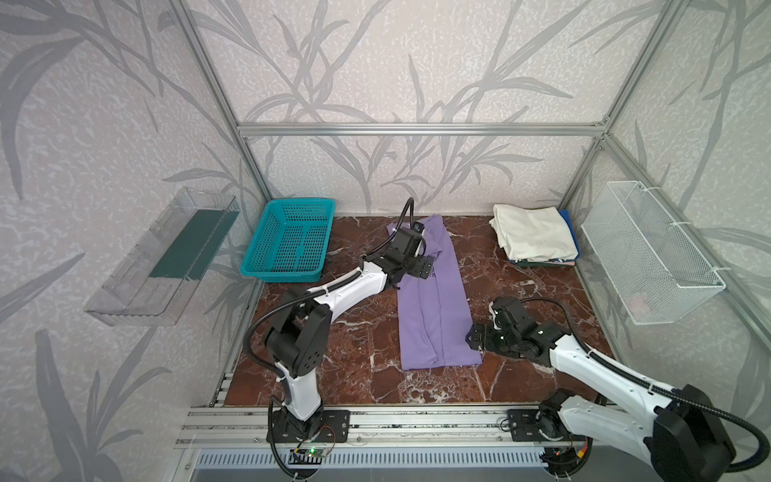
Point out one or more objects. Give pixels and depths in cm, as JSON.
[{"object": "teal plastic basket", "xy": [291, 243], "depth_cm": 114.3}, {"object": "folded cream t-shirt", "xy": [541, 233], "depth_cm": 106.1}, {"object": "folded blue t-shirt", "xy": [566, 213], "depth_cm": 120.3}]
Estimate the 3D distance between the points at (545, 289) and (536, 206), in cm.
40.2
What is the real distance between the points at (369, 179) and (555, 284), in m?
0.782
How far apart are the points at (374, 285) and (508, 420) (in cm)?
50.9
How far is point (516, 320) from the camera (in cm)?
65.6
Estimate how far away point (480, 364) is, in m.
0.852
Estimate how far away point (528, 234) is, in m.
1.059
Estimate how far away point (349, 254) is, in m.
1.117
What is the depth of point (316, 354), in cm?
50.6
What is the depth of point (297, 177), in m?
1.143
